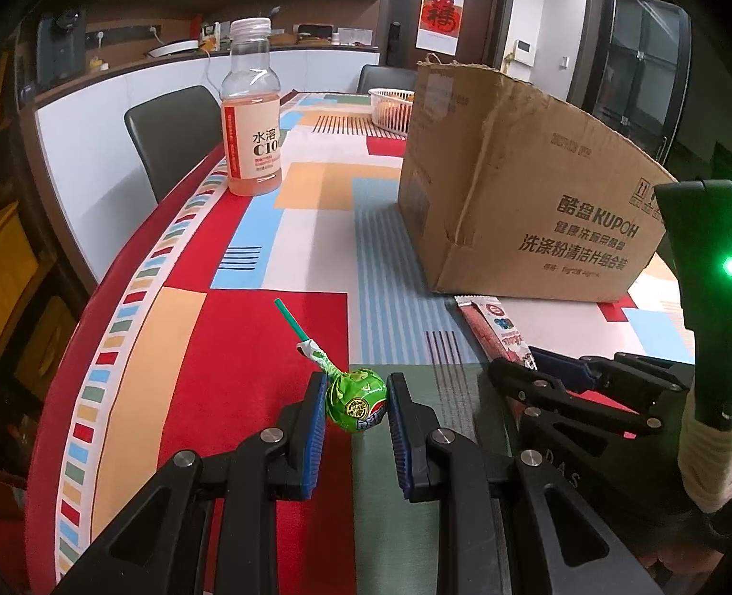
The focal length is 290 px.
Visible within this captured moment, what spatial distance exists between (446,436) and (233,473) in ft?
0.19

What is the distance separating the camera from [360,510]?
0.354 ft

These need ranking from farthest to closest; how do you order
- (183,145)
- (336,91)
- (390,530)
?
1. (336,91)
2. (183,145)
3. (390,530)

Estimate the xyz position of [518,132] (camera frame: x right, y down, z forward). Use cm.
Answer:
(7.7, -8.4, 11.7)

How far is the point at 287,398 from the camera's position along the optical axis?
143 mm

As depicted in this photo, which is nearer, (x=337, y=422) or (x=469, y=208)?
(x=337, y=422)

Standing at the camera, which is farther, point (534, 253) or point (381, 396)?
point (534, 253)

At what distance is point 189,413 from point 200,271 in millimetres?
114

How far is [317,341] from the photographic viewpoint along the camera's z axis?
0.559 ft

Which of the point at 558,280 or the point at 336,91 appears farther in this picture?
the point at 336,91

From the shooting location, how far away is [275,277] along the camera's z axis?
20.2 cm

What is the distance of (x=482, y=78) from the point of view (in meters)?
0.11

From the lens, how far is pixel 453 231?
16.4 centimetres

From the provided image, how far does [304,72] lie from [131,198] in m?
1.37

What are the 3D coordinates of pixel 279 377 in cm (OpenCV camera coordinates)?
(-4.7, 4.3, 15.1)

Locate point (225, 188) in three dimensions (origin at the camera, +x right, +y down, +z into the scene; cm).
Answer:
(-15.9, -12.6, 29.3)

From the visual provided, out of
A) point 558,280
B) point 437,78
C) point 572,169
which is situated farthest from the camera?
point 558,280

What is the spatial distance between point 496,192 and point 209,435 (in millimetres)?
198

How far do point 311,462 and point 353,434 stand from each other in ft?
0.22

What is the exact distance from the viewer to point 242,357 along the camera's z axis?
0.15 m

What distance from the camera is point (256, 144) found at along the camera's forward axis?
0.25 m

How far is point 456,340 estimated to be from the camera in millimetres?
182

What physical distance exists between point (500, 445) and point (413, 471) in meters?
0.10
